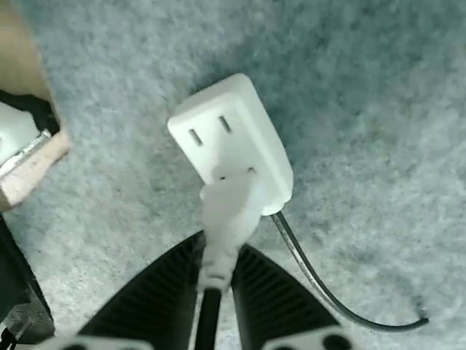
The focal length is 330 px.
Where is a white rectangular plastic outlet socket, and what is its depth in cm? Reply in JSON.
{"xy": [222, 127], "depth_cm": 11.1}
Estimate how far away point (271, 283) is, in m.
0.098
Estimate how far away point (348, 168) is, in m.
0.136
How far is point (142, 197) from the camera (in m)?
0.153
